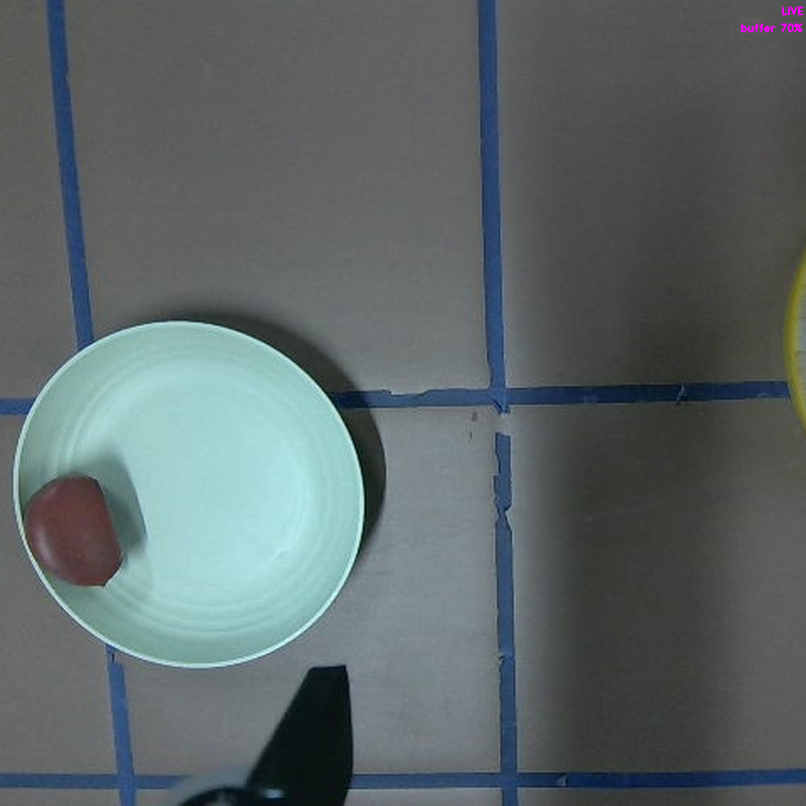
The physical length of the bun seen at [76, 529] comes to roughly 63 millimetres.
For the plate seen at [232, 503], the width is 200 millimetres.
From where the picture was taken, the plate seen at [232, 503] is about 464 millimetres away.
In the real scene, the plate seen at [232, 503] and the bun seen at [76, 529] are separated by 82 millimetres, point to point.
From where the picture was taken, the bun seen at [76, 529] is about 430 millimetres away.
